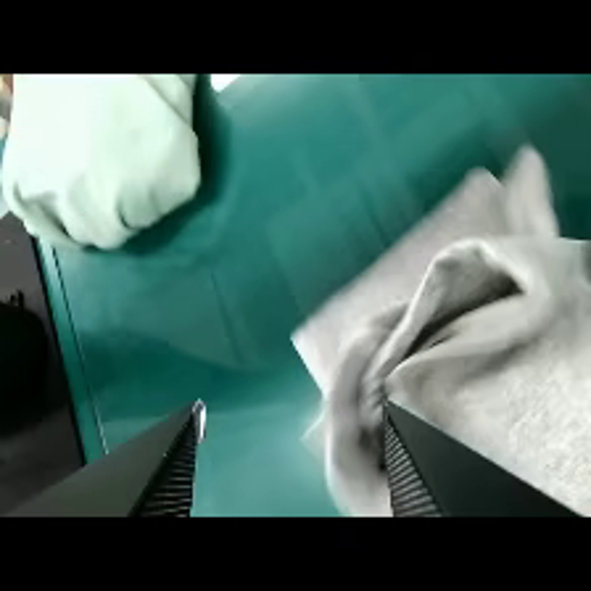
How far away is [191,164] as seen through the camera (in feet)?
1.342

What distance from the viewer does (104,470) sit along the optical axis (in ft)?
0.397

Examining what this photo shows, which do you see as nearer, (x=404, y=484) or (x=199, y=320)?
(x=404, y=484)

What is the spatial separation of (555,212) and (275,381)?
0.576ft

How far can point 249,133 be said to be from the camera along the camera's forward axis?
412mm

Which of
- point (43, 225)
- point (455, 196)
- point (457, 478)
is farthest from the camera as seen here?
point (43, 225)

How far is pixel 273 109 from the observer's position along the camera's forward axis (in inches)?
15.88

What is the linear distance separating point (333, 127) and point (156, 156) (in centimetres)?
11.9

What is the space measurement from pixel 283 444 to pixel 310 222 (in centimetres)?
13.5

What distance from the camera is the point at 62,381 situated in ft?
1.569

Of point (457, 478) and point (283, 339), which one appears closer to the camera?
point (457, 478)

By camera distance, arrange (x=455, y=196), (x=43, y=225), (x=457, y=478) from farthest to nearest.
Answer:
(x=43, y=225)
(x=455, y=196)
(x=457, y=478)

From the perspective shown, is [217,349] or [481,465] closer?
[481,465]

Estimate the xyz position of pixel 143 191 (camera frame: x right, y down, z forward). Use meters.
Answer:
(-0.076, -0.093, 0.410)

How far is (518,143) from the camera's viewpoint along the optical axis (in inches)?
12.19

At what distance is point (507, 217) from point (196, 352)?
0.209m

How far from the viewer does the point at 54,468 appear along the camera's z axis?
46.5cm

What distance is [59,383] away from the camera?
0.479m

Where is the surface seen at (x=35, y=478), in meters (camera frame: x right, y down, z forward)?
(-0.174, 0.118, 0.476)

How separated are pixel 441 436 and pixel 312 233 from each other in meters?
0.242

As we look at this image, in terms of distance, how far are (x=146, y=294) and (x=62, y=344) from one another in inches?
3.76

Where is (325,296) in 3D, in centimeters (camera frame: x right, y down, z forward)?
(4.1, -1.9, 35.7)

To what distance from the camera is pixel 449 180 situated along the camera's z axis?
12.85 inches
